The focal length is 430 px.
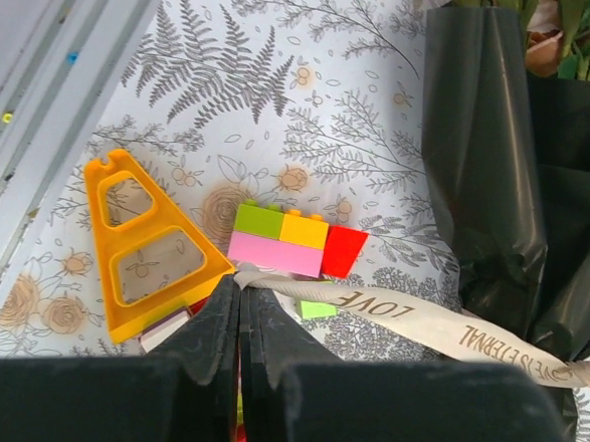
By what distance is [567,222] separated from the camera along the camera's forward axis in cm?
26.2

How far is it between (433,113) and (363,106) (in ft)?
0.23

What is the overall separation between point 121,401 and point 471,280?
31.4 centimetres

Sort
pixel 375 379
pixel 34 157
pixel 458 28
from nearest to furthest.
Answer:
pixel 375 379, pixel 458 28, pixel 34 157

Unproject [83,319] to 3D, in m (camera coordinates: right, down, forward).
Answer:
(-0.154, 0.072, 0.299)

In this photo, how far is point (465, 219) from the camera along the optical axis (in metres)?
0.28

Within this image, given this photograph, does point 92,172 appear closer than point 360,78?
Yes

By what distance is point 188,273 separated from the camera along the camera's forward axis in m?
0.31

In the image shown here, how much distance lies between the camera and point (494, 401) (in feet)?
0.11

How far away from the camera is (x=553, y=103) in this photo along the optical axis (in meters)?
0.28

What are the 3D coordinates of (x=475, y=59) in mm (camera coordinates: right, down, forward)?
(99, -89, 250)

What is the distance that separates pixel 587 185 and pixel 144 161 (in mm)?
282

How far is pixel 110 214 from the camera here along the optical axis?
1.010 ft

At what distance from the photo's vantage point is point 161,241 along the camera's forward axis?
31.2 cm

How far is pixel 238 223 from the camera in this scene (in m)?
0.29

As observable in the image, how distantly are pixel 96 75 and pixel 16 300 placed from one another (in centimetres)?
18.2

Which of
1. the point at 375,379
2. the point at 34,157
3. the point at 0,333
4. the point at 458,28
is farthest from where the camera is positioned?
the point at 34,157

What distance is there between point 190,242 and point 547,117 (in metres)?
0.25

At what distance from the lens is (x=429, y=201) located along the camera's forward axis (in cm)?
34.8

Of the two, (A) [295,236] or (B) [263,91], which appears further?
(B) [263,91]

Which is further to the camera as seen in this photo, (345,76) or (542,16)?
(345,76)

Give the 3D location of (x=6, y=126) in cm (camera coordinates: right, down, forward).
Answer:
(-23.5, -7.8, 33.1)
